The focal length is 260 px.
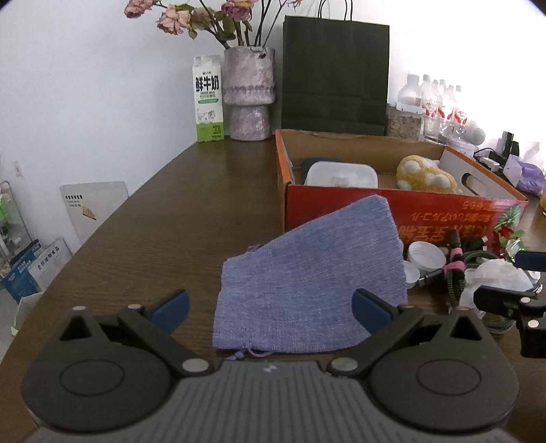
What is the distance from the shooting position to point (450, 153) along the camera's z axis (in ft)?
1.220

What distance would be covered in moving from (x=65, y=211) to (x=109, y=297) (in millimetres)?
1128

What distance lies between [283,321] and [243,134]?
0.534m

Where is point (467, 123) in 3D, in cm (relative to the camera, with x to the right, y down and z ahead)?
(60.4, -32.3, 55.8)

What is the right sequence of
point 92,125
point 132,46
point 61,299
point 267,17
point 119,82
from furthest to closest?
point 92,125 → point 119,82 → point 132,46 → point 267,17 → point 61,299

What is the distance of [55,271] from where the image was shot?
965 mm

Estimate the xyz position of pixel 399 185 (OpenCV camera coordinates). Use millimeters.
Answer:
(194, -65, 348)

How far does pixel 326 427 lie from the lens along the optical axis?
0.124 feet

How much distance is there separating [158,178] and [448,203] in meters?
0.432

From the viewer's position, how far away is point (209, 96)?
56.5 cm

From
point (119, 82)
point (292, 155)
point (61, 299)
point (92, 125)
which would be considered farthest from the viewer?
point (92, 125)

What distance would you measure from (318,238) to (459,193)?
0.274m

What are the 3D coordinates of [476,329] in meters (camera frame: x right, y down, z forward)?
(0.073, 0.036, 0.063)

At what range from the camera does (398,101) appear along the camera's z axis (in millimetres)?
604

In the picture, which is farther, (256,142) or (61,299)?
(256,142)

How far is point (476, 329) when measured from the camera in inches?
2.47

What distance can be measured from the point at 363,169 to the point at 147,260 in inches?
8.90

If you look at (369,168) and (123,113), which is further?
(123,113)

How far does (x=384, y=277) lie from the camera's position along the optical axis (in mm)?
159

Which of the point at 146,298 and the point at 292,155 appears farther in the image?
the point at 292,155

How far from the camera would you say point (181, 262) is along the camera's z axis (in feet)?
0.770

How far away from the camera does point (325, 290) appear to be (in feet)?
0.576

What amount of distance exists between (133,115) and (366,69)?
27.80 inches
